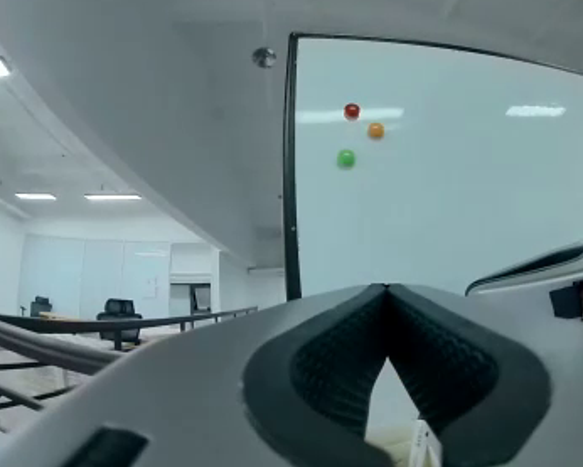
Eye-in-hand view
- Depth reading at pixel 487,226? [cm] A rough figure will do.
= 34
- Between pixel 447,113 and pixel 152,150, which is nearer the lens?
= pixel 447,113
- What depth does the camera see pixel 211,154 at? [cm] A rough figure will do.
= 337
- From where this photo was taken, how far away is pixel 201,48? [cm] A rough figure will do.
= 231
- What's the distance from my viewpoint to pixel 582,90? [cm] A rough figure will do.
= 37
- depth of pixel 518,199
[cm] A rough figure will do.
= 34
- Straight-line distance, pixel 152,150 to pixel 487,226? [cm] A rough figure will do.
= 270
